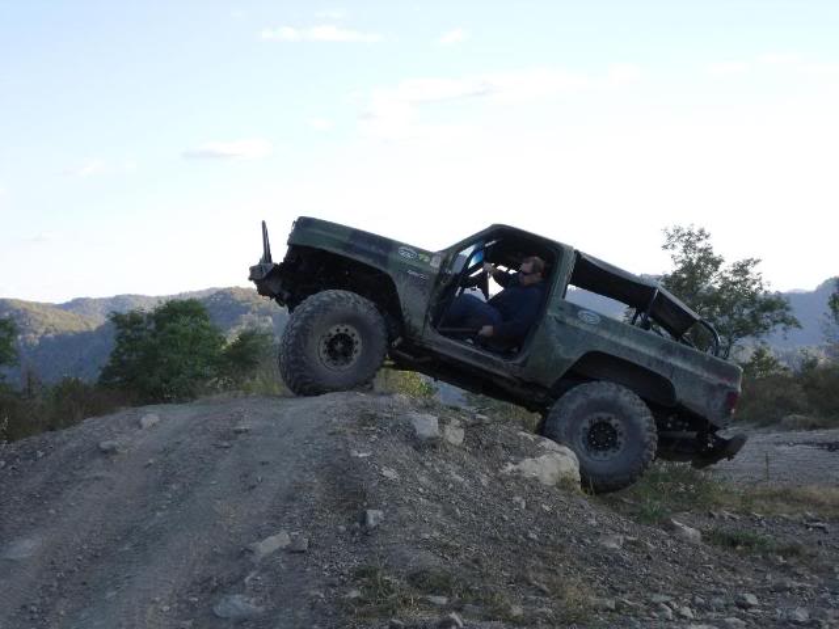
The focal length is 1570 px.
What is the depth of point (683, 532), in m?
11.085
